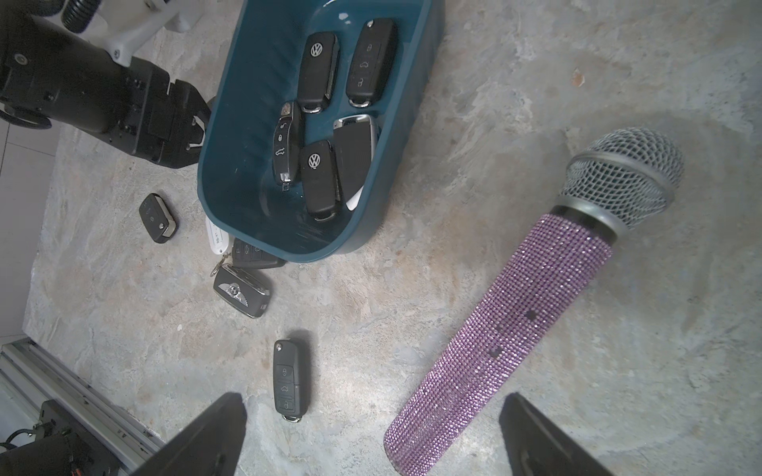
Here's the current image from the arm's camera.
The gripper is over the purple sequinned microphone and must go to the car key @ <374, 50>. Which way across the image should it move, left or right?
[A] left [B] right
A
Counting the purple sequinned microphone and the car key @ <374, 50>, how many lie further right in the image than the car key @ <374, 50>: one or none?
[A] none [B] one
B
A robot must reject the incorrect claim about distance to the camera. Which does it reject: the car key @ <374, 50> is nearer or the purple sequinned microphone is nearer?
[A] the car key is nearer [B] the purple sequinned microphone is nearer
A
After a quarter turn clockwise of the image, which of the car key @ <374, 50> or the purple sequinned microphone lies closer to the right edge?
[A] the car key [B] the purple sequinned microphone
A
Tearing strips off a print of this image starting at its bottom, which of the car key @ <374, 50> or the purple sequinned microphone is torn away first?
[A] the purple sequinned microphone [B] the car key
A
